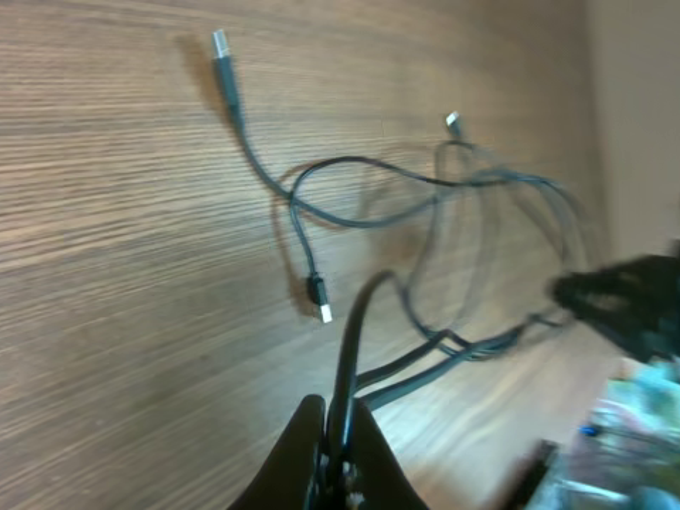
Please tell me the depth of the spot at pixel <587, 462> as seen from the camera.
91.8 inches

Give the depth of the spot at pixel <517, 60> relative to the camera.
21.5 inches

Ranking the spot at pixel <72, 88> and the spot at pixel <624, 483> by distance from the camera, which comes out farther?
The spot at pixel <624, 483>

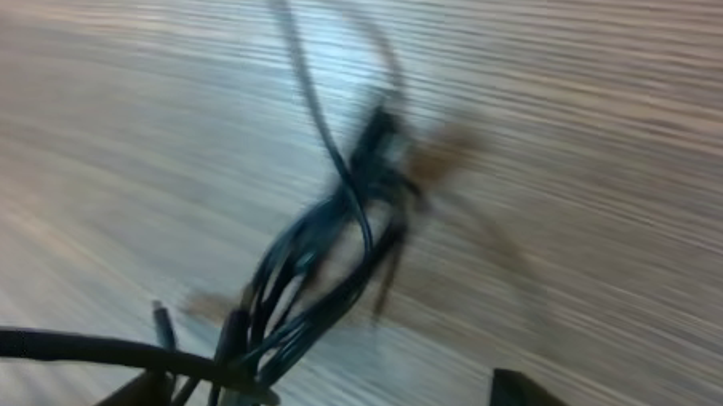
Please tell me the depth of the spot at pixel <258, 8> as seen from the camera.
10.1 inches

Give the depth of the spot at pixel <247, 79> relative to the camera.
10.2 inches

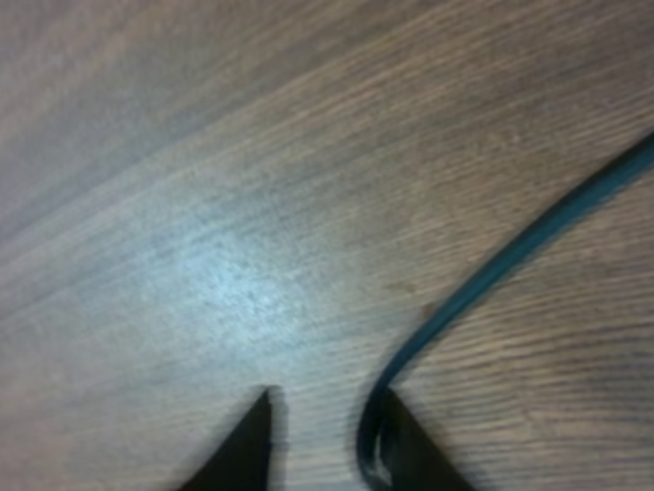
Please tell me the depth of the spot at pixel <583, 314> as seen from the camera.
5.2 inches

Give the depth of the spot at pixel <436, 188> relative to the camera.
5.9 inches

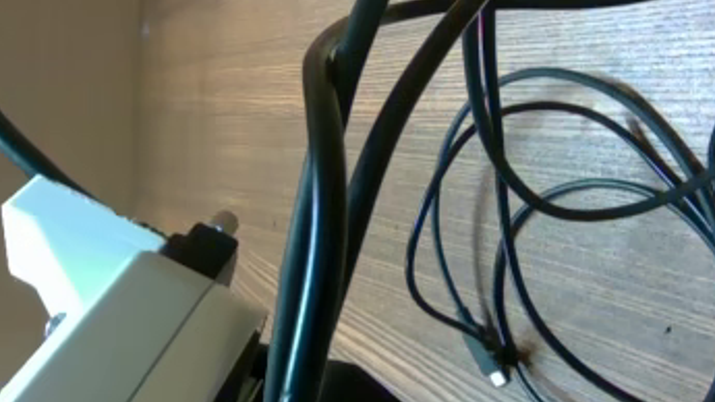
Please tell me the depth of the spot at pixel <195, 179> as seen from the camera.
27.0 inches

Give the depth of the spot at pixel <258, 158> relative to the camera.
22.1 inches

